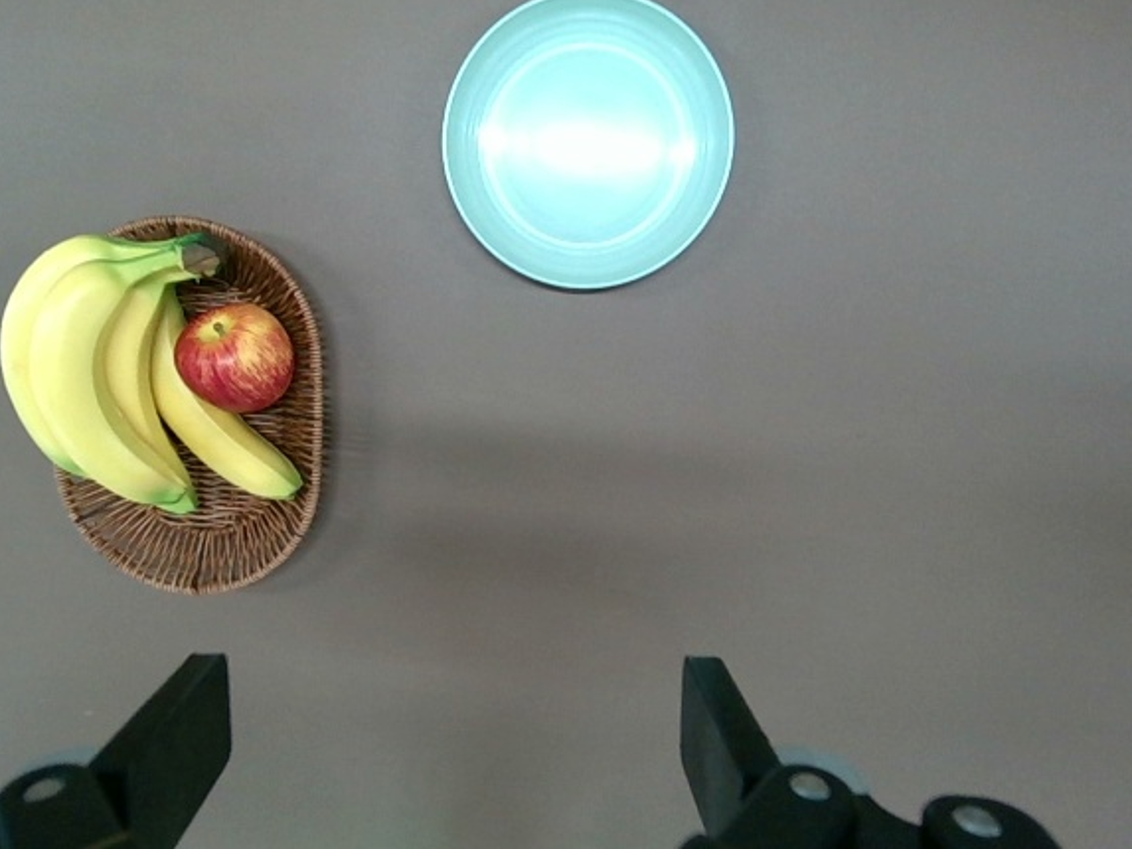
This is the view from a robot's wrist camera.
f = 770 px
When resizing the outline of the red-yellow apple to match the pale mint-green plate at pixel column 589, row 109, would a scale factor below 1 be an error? yes
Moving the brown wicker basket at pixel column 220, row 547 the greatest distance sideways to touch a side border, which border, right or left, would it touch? right
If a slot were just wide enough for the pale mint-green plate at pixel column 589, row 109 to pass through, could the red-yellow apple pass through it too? yes
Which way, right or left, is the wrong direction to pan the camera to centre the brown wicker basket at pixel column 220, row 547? right
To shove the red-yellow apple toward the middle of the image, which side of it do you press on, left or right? left
